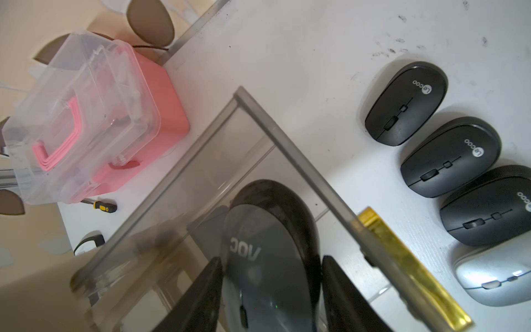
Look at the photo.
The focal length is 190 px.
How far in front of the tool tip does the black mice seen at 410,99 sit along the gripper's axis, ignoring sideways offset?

around 0.155 m

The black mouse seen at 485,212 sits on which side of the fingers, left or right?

right

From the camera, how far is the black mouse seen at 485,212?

around 0.194 m

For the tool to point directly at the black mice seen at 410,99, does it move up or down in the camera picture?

up

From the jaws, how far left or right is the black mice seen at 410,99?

0.158 m right

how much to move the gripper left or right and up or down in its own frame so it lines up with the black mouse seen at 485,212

0.227 m right, then 0.042 m down

